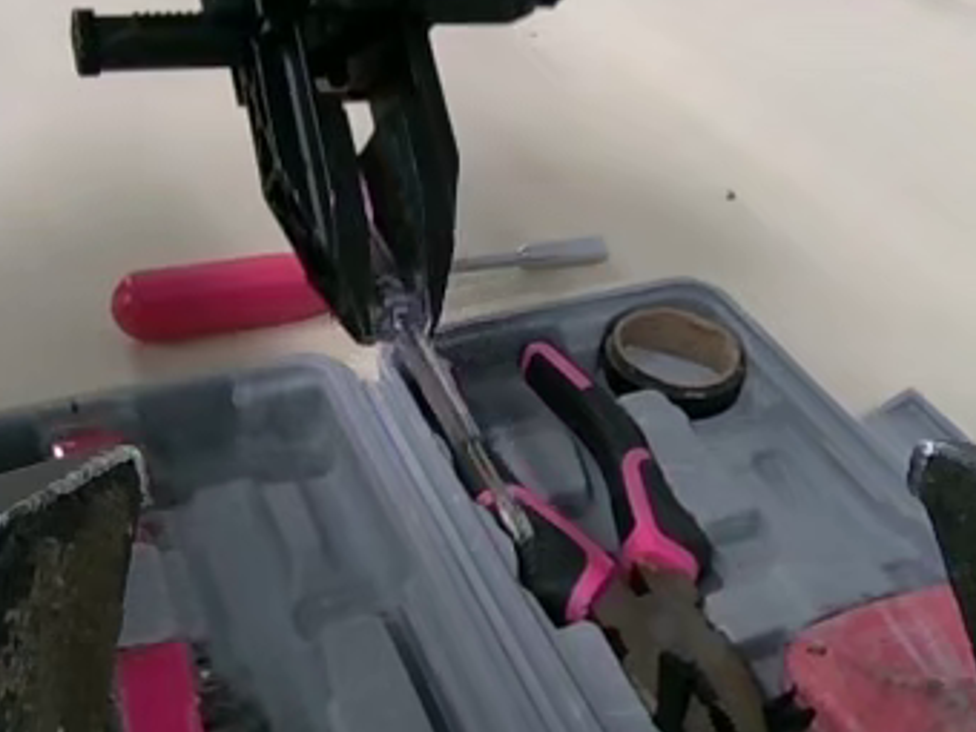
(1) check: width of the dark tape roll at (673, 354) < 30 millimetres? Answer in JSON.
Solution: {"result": false}
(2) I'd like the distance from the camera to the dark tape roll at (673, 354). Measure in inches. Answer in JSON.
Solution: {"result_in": 13.5}
